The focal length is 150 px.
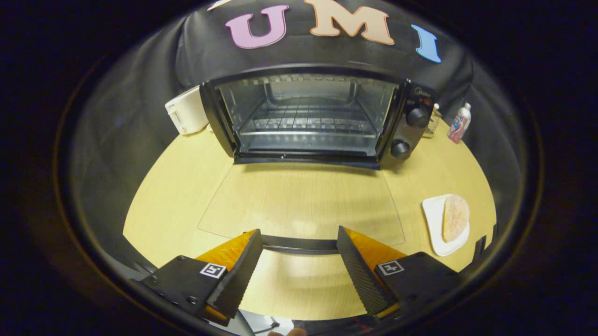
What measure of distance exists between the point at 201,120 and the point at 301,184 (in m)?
0.451

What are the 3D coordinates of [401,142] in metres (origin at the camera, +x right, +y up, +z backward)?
(0.156, 0.058, -0.203)

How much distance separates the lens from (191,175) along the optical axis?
299 mm

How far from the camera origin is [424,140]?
36.6cm

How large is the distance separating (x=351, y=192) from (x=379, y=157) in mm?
89

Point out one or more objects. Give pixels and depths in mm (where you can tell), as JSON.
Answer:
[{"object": "black toaster oven", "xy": [411, 100], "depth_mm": 140}, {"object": "white plate", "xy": [431, 219]}, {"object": "wooden table", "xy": [177, 186], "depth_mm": 277}, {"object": "wire rack", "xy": [303, 124]}, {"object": "white appliance", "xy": [187, 109], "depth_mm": 348}, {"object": "wire holder", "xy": [433, 122]}]

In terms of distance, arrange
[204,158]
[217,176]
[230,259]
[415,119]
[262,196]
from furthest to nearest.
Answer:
[204,158]
[217,176]
[262,196]
[415,119]
[230,259]

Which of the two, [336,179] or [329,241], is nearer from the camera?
[329,241]

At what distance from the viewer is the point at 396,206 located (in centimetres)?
22.4

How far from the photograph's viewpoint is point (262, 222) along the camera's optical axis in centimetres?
21.9

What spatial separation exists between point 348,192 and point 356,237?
13.8 cm

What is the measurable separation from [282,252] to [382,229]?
0.506 ft

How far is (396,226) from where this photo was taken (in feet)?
0.652

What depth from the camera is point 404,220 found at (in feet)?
0.670

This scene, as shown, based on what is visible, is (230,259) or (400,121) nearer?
(230,259)

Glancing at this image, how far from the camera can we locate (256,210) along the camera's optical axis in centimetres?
23.5

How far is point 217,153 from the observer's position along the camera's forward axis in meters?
0.351

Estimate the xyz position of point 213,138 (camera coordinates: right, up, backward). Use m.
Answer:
(-0.279, 0.127, -0.409)
